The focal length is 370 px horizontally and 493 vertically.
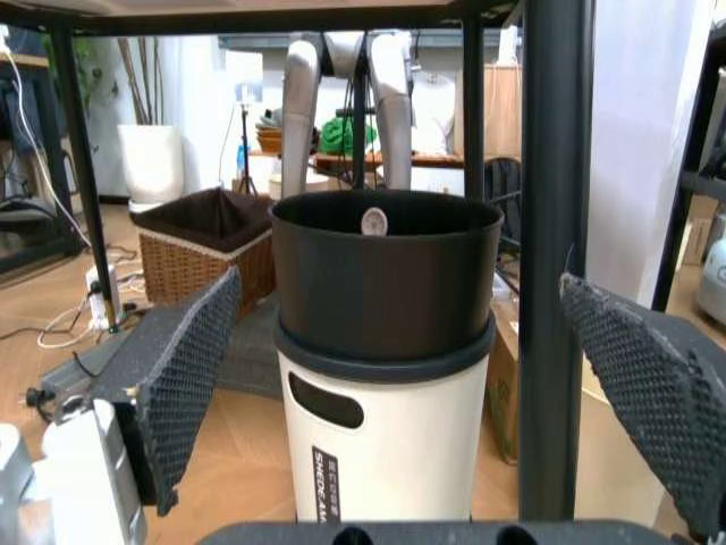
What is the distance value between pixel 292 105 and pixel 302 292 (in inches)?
32.67

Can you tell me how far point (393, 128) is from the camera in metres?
1.025

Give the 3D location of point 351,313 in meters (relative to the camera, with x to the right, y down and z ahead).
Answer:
(-0.007, 0.022, 0.277)

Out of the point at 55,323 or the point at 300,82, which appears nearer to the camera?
the point at 300,82

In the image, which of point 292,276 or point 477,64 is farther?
point 477,64

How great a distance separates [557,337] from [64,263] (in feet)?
7.686

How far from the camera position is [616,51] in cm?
78.8

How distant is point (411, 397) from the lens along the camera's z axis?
28.4cm

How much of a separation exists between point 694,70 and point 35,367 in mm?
1711

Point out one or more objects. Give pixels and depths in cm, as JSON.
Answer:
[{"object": "white-and-black cylinder", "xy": [380, 363], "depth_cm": 28.0}]

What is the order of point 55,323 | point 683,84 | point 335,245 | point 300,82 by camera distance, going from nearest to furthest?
point 335,245 < point 683,84 < point 300,82 < point 55,323

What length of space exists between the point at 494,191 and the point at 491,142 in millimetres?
213

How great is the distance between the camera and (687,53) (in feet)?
1.956

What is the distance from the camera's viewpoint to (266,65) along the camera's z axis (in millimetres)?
2616

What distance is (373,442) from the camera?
0.973 ft

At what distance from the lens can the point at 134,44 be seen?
8.549 feet

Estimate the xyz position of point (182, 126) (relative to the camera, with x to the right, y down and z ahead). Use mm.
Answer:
(-1405, -872, 2885)

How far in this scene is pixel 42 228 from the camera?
78.04 inches
